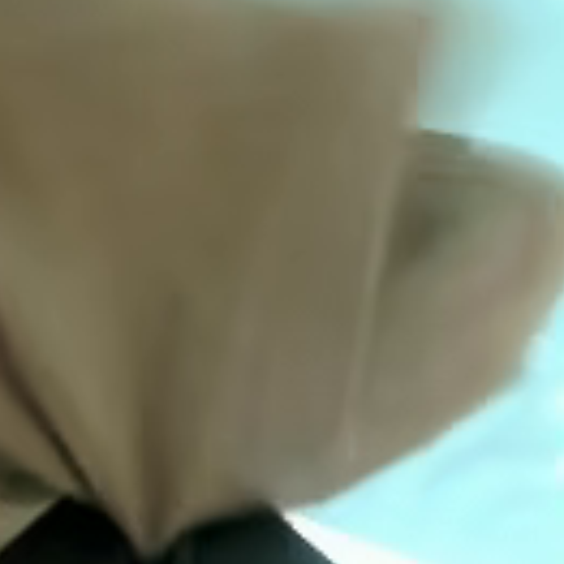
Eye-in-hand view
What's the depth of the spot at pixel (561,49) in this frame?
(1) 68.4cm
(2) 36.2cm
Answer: (2) 36.2cm
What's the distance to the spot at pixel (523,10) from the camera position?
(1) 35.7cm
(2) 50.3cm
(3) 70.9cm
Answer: (1) 35.7cm
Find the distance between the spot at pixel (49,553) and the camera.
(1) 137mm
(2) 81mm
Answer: (1) 137mm
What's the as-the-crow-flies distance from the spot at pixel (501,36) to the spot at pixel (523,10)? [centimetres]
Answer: 1.1cm
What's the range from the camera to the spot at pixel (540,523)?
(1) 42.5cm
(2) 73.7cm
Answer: (1) 42.5cm
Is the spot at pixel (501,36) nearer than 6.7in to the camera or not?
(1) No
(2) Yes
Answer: (1) No
